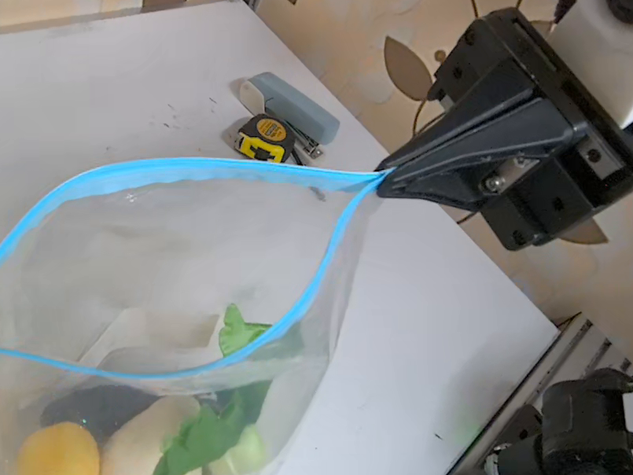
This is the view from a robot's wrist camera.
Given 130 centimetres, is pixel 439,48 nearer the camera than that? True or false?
True
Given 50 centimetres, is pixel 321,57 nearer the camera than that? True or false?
False
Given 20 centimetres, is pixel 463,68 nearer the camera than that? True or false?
False
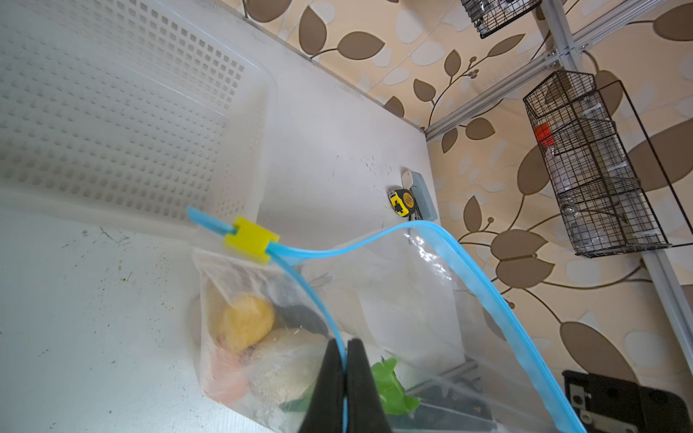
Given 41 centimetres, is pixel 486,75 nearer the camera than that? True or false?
False
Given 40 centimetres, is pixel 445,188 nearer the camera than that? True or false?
False
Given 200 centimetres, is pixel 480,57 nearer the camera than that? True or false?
True
